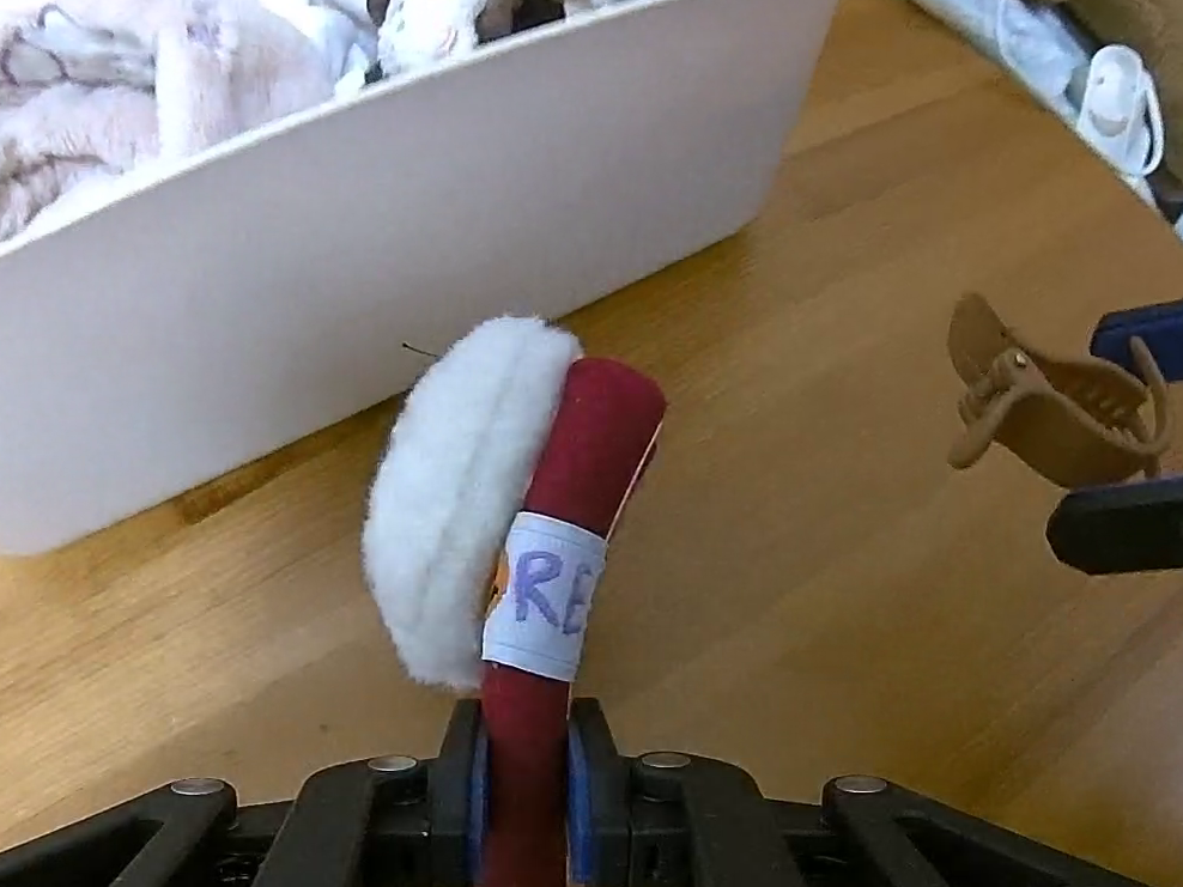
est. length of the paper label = 0.022 m.
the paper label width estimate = 0.014 m.
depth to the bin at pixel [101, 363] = 0.168 m.
